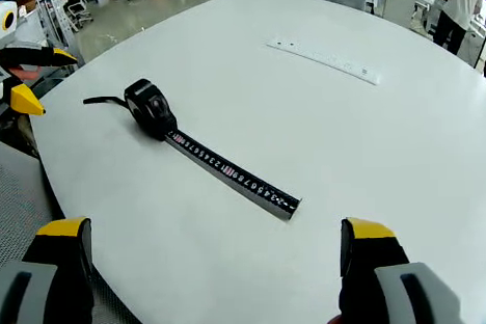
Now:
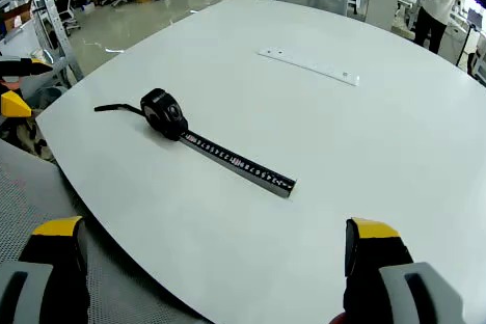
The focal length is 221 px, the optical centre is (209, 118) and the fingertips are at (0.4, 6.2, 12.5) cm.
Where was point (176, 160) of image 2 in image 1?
[160, 162]
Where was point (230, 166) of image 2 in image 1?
[220, 176]
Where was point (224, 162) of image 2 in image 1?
[214, 170]
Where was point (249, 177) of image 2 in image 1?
[243, 191]
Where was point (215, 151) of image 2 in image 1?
[205, 155]
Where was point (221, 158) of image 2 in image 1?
[211, 165]
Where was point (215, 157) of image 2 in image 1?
[204, 163]
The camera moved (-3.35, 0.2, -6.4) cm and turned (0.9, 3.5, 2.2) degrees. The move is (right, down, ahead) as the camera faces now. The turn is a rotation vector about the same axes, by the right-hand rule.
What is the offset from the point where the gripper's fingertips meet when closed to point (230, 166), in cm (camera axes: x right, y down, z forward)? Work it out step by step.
In image 1: (220, 176)
Lens distortion: small
Corrected for the turn = (220, 176) rotated by (-0.9, -3.5, -2.2) degrees = (209, 179)
Parallax in x = 209 - 230 = -21 px
Pixels from centre = 209 - 209 = 0 px
Depth = (focal length * move right - pixels from centre * move ahead) / parallax = (221 * (-3.35) - 0 * (-6.4)) / (-21) = (-740.35 - 0) / (-21) = -740.35 / (-21) = 35.3 cm
Right of the camera ~ 3.4 cm
Down from the camera ~ 7.8 cm
Offset = (right, down, depth) - fingertips = (3.4, 7.8, 35.3) - (0.4, 6.2, 12.5) = (3.0, 1.6, 22.8) cm
Between the fingers? no
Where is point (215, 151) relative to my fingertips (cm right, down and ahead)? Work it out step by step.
In image 1: (205, 155)
Lens distortion: small
Corrected for the turn = (205, 155) rotated by (-0.9, -3.5, -2.2) degrees = (193, 159)
Parallax in x = 193 - 215 = -22 px
Pixels from centre = 193 - 209 = -16 px
Depth = (focal length * move right - pixels from centre * move ahead) / parallax = (221 * (-3.35) - (-16) * (-6.4)) / (-22) = (-740.35 - 102.4) / (-22) = -842.75 / (-22) = 38.3 cm
Right of the camera = (x - centre x) * depth / focal length = (215 - 209) * 38.3 / 221 = 1.0 cm
Down from the camera = (y - centre y) * depth / focal length = (151 - 118) * 38.3 / 221 = 5.7 cm
Offset = (right, down, depth) - fingertips = (1.0, 5.7, 38.3) - (0.4, 6.2, 12.5) = (0.6, -0.5, 25.8) cm
Between the fingers? no
